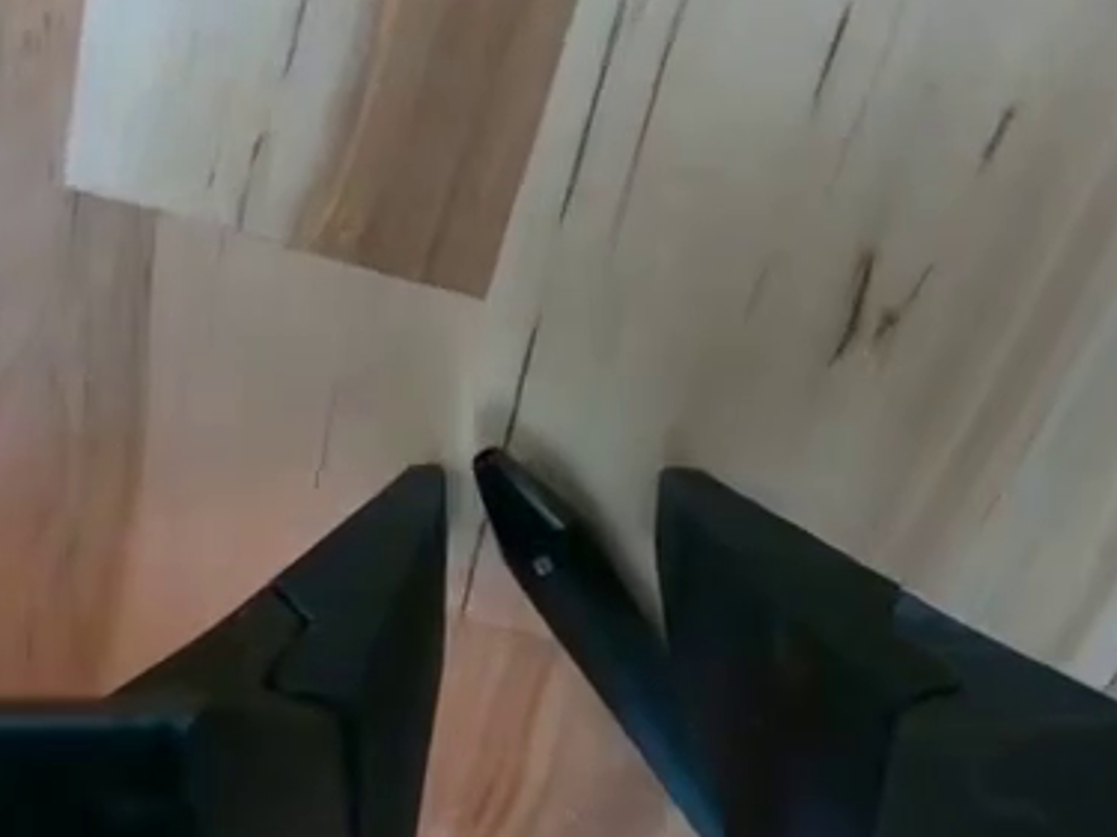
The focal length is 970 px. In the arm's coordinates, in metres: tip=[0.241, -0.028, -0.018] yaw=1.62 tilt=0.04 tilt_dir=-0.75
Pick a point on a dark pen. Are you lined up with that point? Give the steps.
Dark pen: at (561, 615)
Going straight down, the gripper lands at: (569, 515)
Error right in the picture: about -0.001 m
Error up in the picture: about -0.013 m
Picture right, in the arm's axes = (cos(yaw), sin(yaw)) = (cos(1.62), sin(1.62)) = (-0.049, 0.999)
Picture up, in the arm's axes = (-sin(yaw), cos(yaw)) = (-0.999, -0.049)
Move = error right * picture right + error up * picture up = -0.001 * (-0.049, 0.999) + (-0.013) * (-0.999, -0.049) = (0.013, 0.000) m
New position = tip + move = (0.241, -0.028) + (0.013, 0.000) = (0.254, -0.028) m
Distance to move = sqrt(0.013^2 + 0.000^2) = 0.013 m
Lined up (within 0.02 m)? 0.013 < 0.02, so yes
